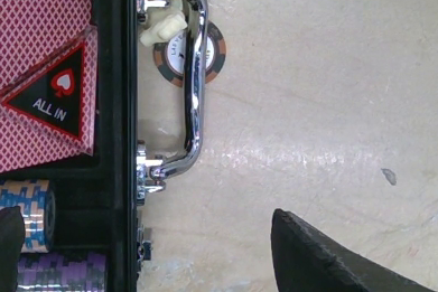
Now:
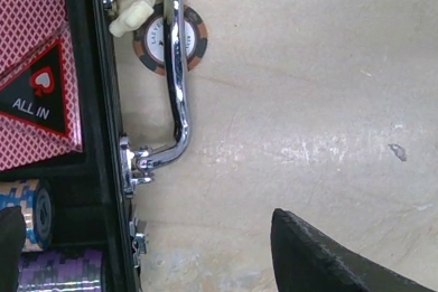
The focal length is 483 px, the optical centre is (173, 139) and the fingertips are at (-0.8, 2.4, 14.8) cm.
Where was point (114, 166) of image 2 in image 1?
[130, 172]
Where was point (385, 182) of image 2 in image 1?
[374, 204]
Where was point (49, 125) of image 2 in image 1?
[65, 127]
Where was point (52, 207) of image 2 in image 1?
[55, 209]
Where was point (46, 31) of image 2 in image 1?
[71, 33]
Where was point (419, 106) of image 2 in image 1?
[412, 135]
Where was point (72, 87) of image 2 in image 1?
[89, 91]
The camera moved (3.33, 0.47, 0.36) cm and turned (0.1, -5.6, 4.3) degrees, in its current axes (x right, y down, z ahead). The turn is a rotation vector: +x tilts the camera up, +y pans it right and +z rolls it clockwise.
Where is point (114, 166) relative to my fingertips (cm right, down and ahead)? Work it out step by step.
Match in image 1: (130, 172)
Lens distortion: small
With the camera's turn undone = (130, 172) rotated by (-0.1, 5.6, -4.3) degrees = (180, 174)
Disparity in x = 180 - 114 = 66 px
Pixels from centre = 180 - 173 = 7 px
Depth = (focal length × move right - pixels from centre × move ahead) / disparity = (483 × 3.33 - 7 × 0.36) / 66 = (1608.39 - 2.52) / 66 = 1605.87 / 66 = 24.3 cm
Right of the camera = (x - centre x) × depth / focal length = (114 - 173) × 24.3 / 483 = -3.0 cm
Down from the camera = (y - centre y) × depth / focal length = (166 - 139) × 24.3 / 483 = 1.4 cm
Offset = (right, down, depth) - fingertips = (-3.0, 1.4, 24.3) - (-0.8, 2.4, 14.8) = (-2.2, -1.0, 9.5) cm
Would the fingertips close on that exact spot? no
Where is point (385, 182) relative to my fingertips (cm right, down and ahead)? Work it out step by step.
Match in image 1: (374, 204)
Lens distortion: small
With the camera's turn undone = (374, 204) rotated by (-0.1, 5.6, -4.3) degrees = (437, 190)
Disparity in x = 437 - 385 = 52 px
Pixels from centre = 437 - 173 = 264 px
Depth = (focal length × move right - pixels from centre × move ahead) / disparity = (483 × 3.33 - 264 × 0.36) / 52 = (1608.39 - 95.04) / 52 = 1513.35 / 52 = 29.1 cm
Right of the camera = (x - centre x) × depth / focal length = (385 - 173) × 29.1 / 483 = 12.8 cm
Down from the camera = (y - centre y) × depth / focal length = (182 - 139) × 29.1 / 483 = 2.6 cm
Offset = (right, down, depth) - fingertips = (12.8, 2.6, 29.1) - (-0.8, 2.4, 14.8) = (13.6, 0.2, 14.3) cm
Would the fingertips close on that exact spot? no
